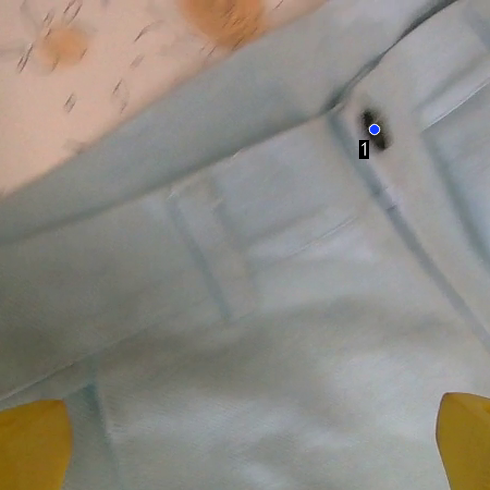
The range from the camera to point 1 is 194 mm.
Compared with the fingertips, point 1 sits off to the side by 58 mm to the right.
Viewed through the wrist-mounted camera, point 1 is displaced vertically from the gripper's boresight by 42 mm up.
